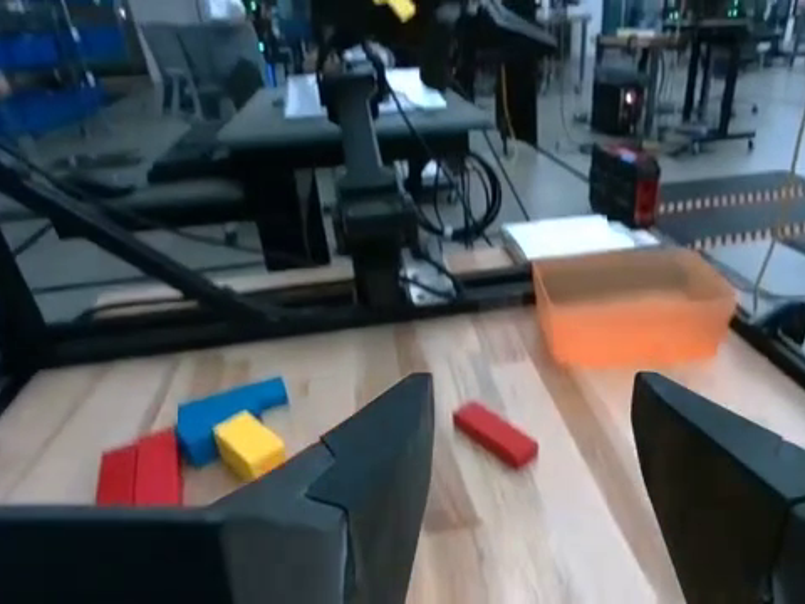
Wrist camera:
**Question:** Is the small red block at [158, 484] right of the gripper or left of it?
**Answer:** left

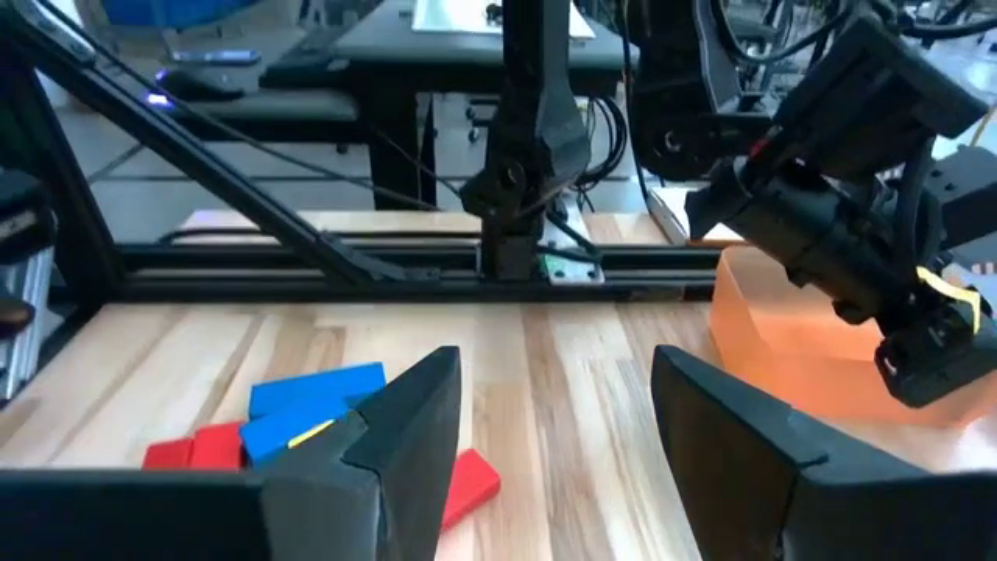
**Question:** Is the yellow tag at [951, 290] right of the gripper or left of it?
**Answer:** right

